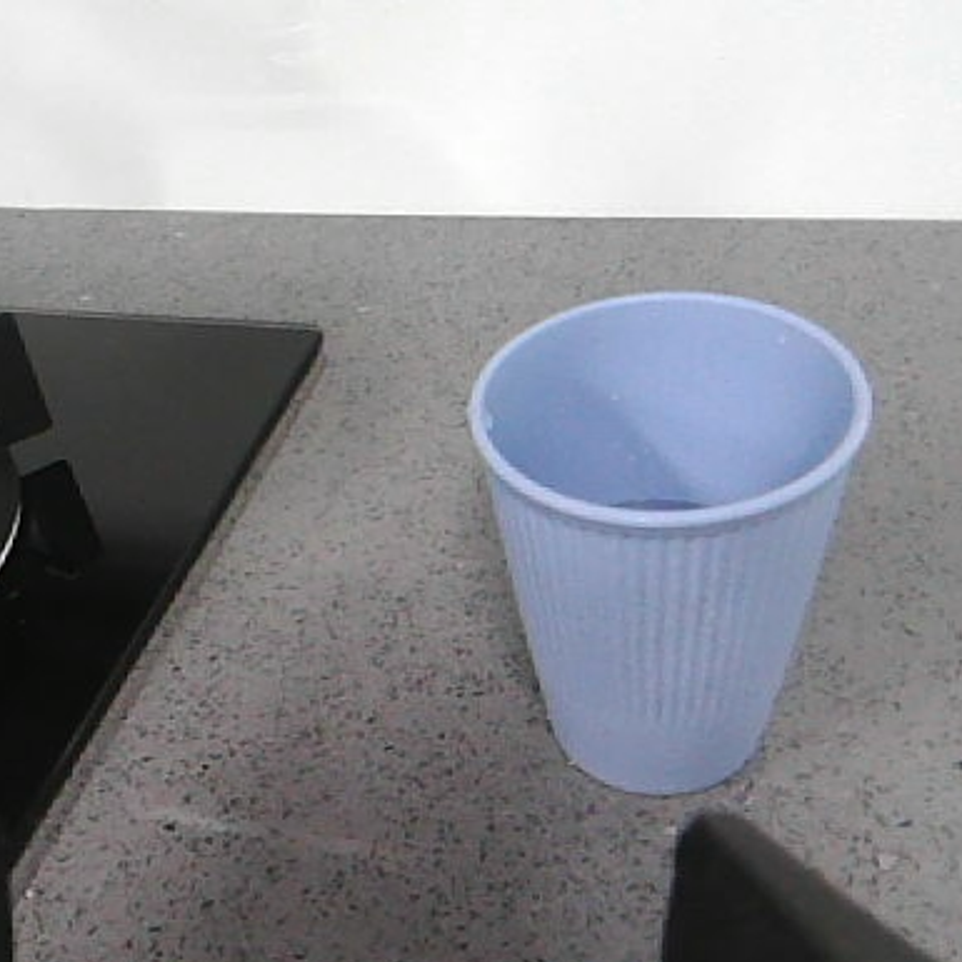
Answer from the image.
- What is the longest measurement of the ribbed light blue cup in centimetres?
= 11.8
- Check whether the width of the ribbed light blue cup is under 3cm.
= No.
